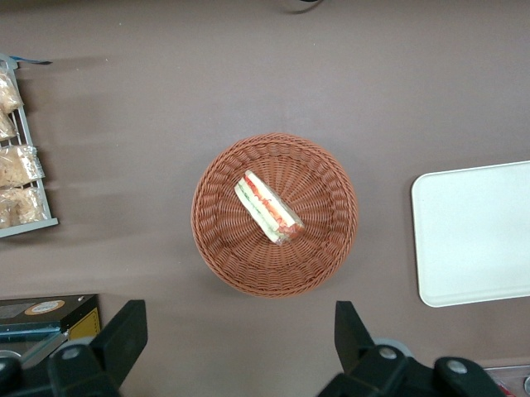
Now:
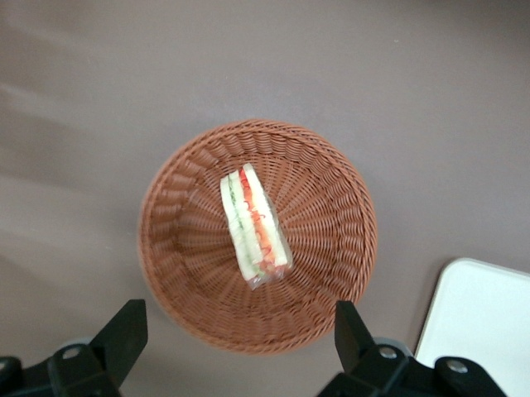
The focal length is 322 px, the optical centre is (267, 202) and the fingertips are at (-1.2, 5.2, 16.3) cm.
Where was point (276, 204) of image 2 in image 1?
[276, 189]
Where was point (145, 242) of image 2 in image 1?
[203, 247]
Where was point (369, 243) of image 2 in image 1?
[347, 190]
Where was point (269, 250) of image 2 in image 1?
[281, 219]
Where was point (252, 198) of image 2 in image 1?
[258, 191]
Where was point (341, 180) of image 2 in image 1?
[313, 156]
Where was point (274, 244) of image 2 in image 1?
[282, 214]
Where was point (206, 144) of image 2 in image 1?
[215, 169]
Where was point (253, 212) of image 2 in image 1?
[263, 200]
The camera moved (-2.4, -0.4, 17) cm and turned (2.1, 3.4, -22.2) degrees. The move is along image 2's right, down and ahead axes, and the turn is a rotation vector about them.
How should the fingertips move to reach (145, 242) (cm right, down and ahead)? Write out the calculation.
Same point in image 1: (203, 247)
Lens distortion: small
Corrected for the turn = (203, 247) rotated by (-2.1, -3.4, 22.2) degrees = (168, 228)
Parallax in x = 168 - 145 = 23 px
Pixels from centre = 168 - 267 = -99 px
Depth = (focal length · move right - pixels from centre · move ahead) / parallax = (322 · (-2.4) - (-99) · 17) / 23 = (-772.8 - (-1683)) / 23 = 910.2 / 23 = 39.6 cm
Right of the camera = (x - centre x) · depth / focal length = (145 - 267) · 39.6 / 322 = -15.0 cm
Down from the camera = (y - centre y) · depth / focal length = (242 - 202) · 39.6 / 322 = 4.9 cm
From the fingertips = (right, down, depth) - fingertips = (-15.0, 4.9, 39.6) - (-1.2, 5.2, 16.3) = (-13.8, -0.3, 23.3) cm
Between the fingers? no
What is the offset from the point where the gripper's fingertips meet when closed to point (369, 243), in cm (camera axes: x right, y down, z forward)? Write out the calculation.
Same point in image 1: (347, 190)
Lens distortion: small
Corrected for the turn = (347, 190) rotated by (-2.1, -3.4, 22.2) degrees = (324, 229)
Parallax in x = 324 - 369 = -45 px
Pixels from centre = 324 - 267 = 57 px
Depth = (focal length · move right - pixels from centre · move ahead) / parallax = (322 · (-2.4) - 57 · 17) / (-45) = (-772.8 - 969) / (-45) = -1741.8 / (-45) = 38.7 cm
Right of the camera = (x - centre x) · depth / focal length = (369 - 267) · 38.7 / 322 = 12.3 cm
Down from the camera = (y - centre y) · depth / focal length = (243 - 202) · 38.7 / 322 = 4.9 cm
From the fingertips = (right, down, depth) - fingertips = (12.3, 4.9, 38.7) - (-1.2, 5.2, 16.3) = (13.5, -0.3, 22.4) cm
Between the fingers? no
